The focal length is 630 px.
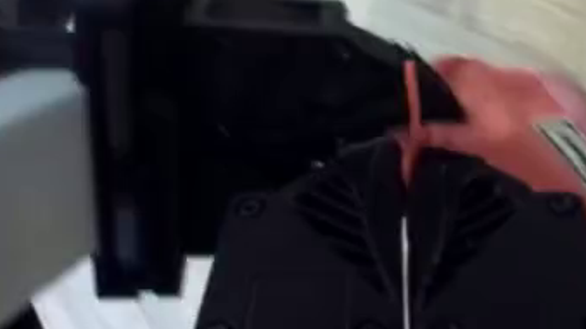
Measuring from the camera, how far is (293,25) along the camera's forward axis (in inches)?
7.62

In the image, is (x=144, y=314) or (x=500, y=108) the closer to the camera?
(x=500, y=108)

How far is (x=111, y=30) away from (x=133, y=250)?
7.0 cm

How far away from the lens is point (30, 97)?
0.176 meters

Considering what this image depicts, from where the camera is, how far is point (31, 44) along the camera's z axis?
0.662ft

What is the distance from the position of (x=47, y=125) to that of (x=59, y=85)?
0.014 m

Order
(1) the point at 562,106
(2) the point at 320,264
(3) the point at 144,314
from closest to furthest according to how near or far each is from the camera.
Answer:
(2) the point at 320,264, (1) the point at 562,106, (3) the point at 144,314

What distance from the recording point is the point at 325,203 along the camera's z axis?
0.152m

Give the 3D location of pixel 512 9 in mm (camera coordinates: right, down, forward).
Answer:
(108, -77, 296)

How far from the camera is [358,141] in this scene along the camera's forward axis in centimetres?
21.9

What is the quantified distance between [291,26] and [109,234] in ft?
0.276

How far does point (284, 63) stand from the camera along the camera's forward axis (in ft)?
0.638

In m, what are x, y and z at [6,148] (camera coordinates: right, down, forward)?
(-0.067, -0.005, 0.164)

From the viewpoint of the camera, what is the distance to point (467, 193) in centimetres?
14.9

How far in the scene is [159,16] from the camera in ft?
0.614

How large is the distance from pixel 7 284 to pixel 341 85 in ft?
0.343

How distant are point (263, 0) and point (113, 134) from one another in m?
0.063

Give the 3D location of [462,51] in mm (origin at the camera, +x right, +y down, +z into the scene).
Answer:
(88, -59, 319)

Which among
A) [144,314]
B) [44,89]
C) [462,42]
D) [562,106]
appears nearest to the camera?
[44,89]

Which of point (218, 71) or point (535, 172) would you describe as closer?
point (218, 71)

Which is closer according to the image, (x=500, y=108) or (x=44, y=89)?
(x=44, y=89)

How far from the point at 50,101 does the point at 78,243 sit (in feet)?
0.153

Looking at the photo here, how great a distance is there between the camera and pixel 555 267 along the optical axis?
0.404 ft
